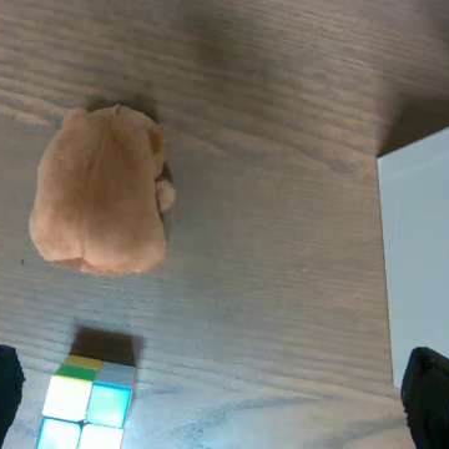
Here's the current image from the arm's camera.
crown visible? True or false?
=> False.
